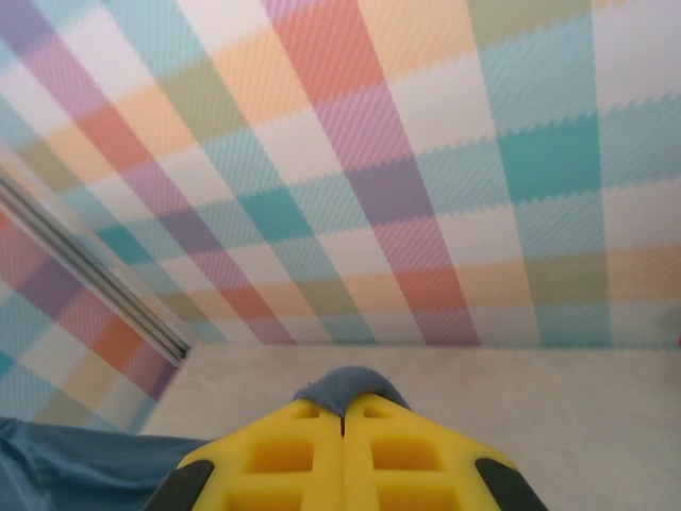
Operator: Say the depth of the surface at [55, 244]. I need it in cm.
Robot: Around 76.9 cm.
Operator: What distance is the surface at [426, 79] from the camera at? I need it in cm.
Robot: The depth is 39.9 cm.
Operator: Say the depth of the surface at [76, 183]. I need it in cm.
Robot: Close to 67.4 cm.
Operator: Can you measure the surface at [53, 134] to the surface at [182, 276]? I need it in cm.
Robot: Roughly 30.4 cm in a straight line.
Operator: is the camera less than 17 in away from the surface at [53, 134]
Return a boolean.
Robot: False
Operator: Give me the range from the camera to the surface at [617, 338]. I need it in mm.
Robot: 564 mm or so.
